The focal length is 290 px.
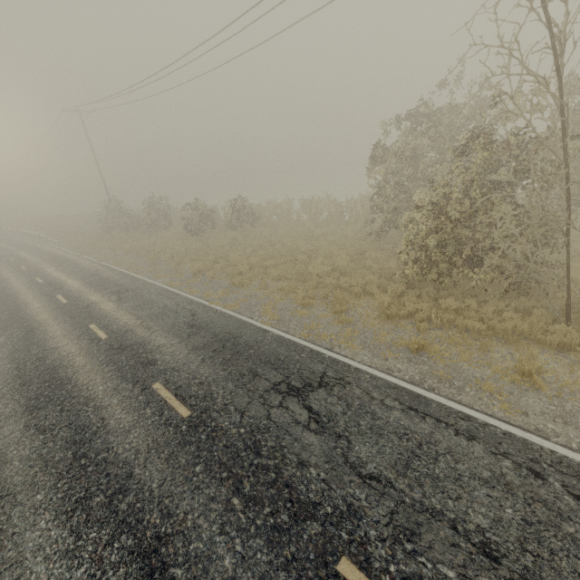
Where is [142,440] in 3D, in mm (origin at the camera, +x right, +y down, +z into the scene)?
(-3120, 3197, 6145)

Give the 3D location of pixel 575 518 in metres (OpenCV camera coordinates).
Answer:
(3.93, 3.15, 4.00)

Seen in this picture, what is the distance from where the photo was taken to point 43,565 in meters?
4.43

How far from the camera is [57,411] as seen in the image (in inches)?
290

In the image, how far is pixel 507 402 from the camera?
603cm

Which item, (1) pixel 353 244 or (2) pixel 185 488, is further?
(1) pixel 353 244

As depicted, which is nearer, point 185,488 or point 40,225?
point 185,488

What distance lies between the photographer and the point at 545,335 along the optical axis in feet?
25.8

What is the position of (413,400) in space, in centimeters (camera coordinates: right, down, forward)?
(265, 236, 621)

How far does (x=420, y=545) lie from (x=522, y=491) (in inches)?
72.6

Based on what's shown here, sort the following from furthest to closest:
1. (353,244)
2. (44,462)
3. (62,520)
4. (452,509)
(353,244), (44,462), (62,520), (452,509)

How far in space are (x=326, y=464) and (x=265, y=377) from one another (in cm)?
274

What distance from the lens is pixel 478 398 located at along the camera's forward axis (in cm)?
621

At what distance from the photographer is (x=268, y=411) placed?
6359mm

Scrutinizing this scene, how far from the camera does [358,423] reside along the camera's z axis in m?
5.81

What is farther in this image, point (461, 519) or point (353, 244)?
point (353, 244)

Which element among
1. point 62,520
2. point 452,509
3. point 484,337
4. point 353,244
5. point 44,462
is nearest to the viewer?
point 452,509

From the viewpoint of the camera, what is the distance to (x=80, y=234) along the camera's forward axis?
109ft

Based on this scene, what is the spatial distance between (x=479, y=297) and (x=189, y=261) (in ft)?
51.3

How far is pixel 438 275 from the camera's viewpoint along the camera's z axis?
970 cm

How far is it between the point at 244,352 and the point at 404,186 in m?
11.5

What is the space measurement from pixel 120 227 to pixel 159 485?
105 ft
